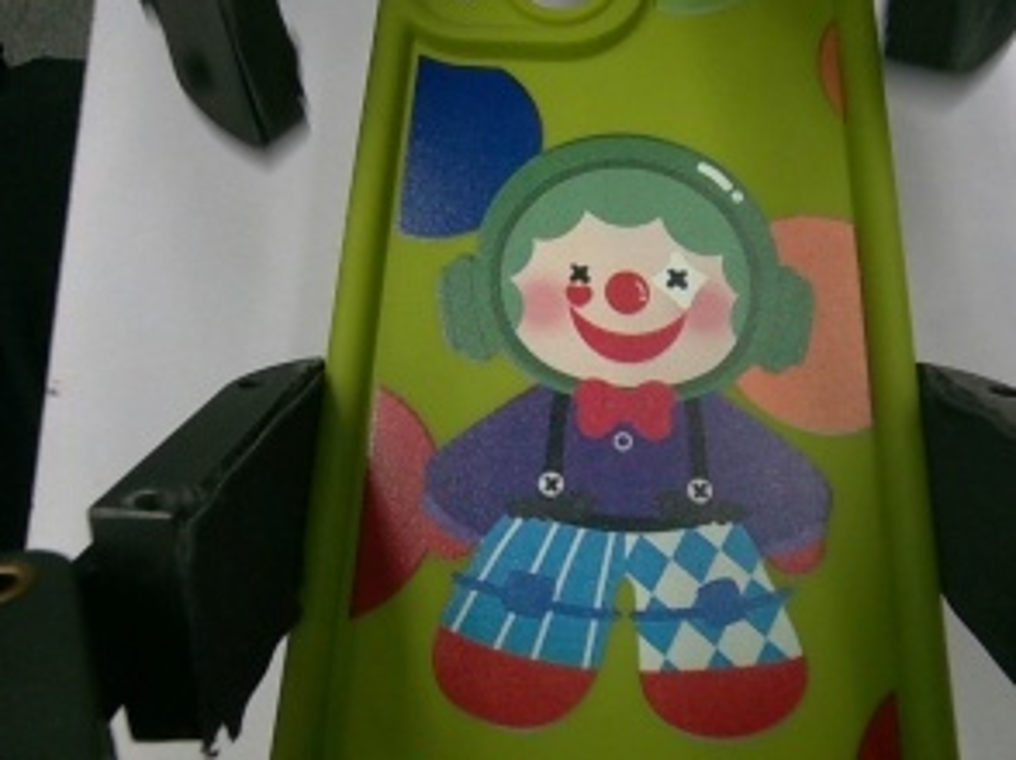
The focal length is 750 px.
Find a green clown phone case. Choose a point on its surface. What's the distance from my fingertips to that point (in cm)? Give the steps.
Where the fingertips would meet: at (598, 389), depth ≈ 11.2 cm
Green clown phone case: at (623, 568), depth ≈ 7.7 cm
Forward = object depth - fingertip depth = 7.7 - 11.2 = -3.5 cm
Right of the fingertips ≈ 0.0 cm
Down from the fingertips ≈ 1.6 cm
Straight-line distance = √(forward² + right² + down²) = √((-3.5)² + 0.0² + 1.6²) = 3.8 cm
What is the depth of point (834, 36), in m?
0.094
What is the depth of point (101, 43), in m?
0.201
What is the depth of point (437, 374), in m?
0.084
